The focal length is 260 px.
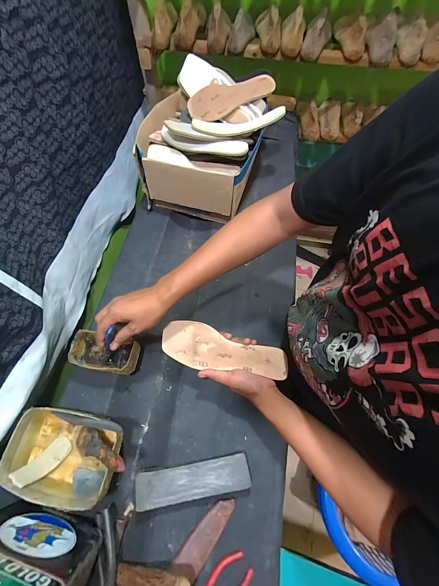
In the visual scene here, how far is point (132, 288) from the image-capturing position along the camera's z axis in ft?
2.054

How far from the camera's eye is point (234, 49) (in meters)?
0.681

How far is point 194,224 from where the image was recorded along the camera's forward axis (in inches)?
29.42

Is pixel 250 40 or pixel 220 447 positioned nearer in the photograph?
pixel 220 447

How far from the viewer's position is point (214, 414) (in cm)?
53.8

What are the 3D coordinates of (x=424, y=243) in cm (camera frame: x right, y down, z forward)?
(16.4, -4.4, 21.7)

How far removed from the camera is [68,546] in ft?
1.231

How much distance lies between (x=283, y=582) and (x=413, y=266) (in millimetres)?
810

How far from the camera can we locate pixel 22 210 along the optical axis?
55.2 cm

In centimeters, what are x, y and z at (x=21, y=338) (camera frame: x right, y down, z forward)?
(-45.8, 9.8, 56.3)

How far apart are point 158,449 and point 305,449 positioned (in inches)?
11.57

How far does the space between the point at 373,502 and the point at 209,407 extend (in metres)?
0.283

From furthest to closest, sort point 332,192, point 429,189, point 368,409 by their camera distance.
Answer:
point 332,192, point 368,409, point 429,189

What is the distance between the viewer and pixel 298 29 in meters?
0.642

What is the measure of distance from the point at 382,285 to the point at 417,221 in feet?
0.208

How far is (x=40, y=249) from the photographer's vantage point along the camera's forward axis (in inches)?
24.82

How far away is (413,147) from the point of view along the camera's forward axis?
0.223 metres

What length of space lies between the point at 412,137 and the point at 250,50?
0.762m

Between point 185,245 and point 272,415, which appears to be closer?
point 272,415

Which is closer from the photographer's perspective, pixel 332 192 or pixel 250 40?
pixel 332 192

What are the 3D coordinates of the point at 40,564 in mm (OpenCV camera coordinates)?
(-222, 326, 327)

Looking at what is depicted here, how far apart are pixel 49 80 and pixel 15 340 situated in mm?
602

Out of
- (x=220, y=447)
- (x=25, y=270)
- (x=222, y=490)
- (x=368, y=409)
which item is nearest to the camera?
(x=368, y=409)
